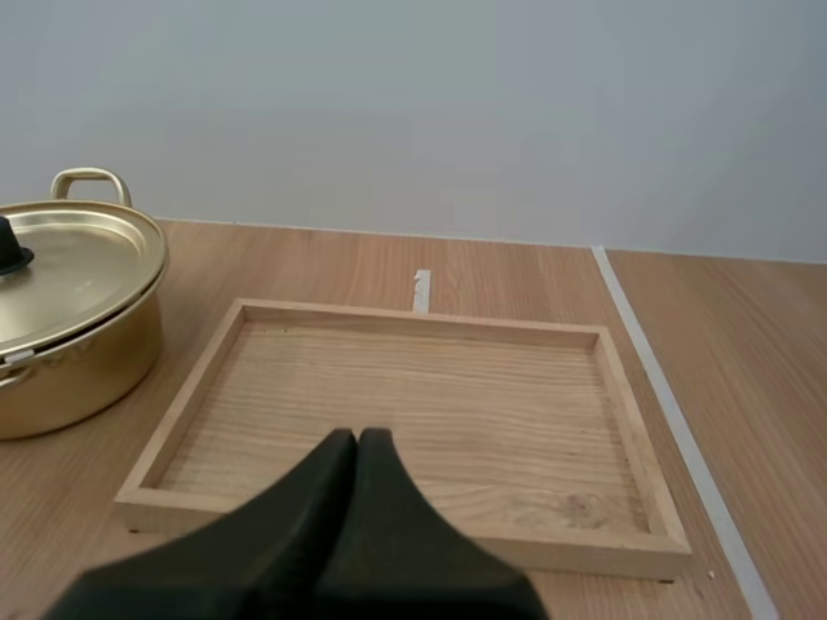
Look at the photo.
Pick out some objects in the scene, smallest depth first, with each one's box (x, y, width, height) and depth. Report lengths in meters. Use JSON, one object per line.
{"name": "gold metal pot", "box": [0, 168, 168, 271], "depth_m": 0.242}
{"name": "wooden tray", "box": [116, 300, 574, 280], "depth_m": 0.282}

